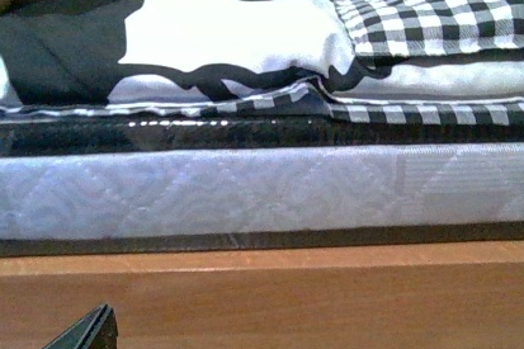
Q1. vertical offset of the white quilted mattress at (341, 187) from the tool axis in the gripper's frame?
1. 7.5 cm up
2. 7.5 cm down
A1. 2. 7.5 cm down

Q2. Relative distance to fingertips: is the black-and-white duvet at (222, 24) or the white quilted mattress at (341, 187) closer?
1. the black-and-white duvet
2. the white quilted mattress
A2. 2. the white quilted mattress

